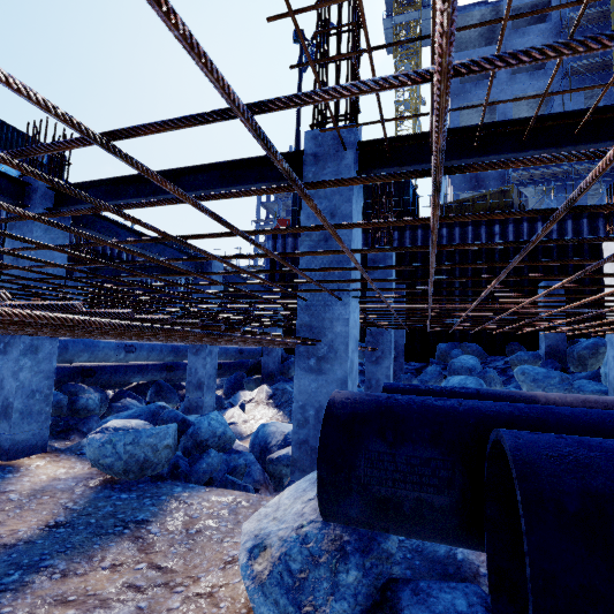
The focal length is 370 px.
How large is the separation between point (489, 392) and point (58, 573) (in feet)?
11.3

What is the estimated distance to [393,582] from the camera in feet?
6.59

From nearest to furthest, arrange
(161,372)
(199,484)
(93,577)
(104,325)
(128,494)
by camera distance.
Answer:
(104,325)
(93,577)
(128,494)
(199,484)
(161,372)

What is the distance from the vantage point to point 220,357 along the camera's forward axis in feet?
48.4

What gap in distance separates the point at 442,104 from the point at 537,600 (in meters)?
1.07

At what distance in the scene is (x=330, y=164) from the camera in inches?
169

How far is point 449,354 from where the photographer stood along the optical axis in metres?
14.1

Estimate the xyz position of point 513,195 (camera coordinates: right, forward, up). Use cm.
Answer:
(878, 1602, 476)

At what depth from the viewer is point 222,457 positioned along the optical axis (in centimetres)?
591

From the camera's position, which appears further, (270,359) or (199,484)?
(270,359)

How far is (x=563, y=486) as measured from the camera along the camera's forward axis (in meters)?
0.86

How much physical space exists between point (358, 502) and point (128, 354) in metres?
9.88

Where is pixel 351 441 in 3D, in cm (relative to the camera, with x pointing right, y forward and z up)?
(21, 172, -63)

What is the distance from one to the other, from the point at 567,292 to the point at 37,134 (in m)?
16.7

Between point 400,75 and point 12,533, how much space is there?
179 inches

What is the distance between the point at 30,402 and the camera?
5.60 metres

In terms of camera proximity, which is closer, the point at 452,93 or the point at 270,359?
the point at 270,359

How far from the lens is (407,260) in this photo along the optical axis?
53.1 ft

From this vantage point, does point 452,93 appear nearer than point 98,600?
No

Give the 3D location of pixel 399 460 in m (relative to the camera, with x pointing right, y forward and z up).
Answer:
(0.41, 1.63, -0.68)

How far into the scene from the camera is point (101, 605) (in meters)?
2.34

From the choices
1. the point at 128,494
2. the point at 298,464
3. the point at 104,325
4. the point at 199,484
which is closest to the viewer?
the point at 104,325

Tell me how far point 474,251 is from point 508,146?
1248 cm
